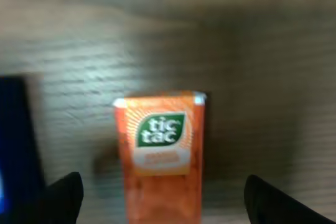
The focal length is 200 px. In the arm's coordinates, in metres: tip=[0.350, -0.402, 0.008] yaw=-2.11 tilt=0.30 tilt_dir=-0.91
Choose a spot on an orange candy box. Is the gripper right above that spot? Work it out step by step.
Orange candy box: pixel (160, 155)
Spot straight below the gripper: (159, 187)
Error right in the picture ≈ 0.000 m
Error up in the picture ≈ 0.017 m
Picture right, in the arm's axes = (cos(yaw), sin(yaw)) = (cos(-2.11), sin(-2.11)) = (-0.513, -0.858)
Picture up, in the arm's axes = (-sin(yaw), cos(yaw)) = (0.858, -0.513)
Move = error right · picture right + error up · picture up = 0.000 · (-0.513, -0.858) + 0.017 · (0.858, -0.513) = (0.015, -0.009) m
Goal = tip + move = (0.350, -0.402) + (0.015, -0.009) = (0.365, -0.411) m
Length of the move = √(0.015² + (-0.009)²) = 0.017 m
Lined up (within 0.02 m)? 0.017 < 0.02, so yes
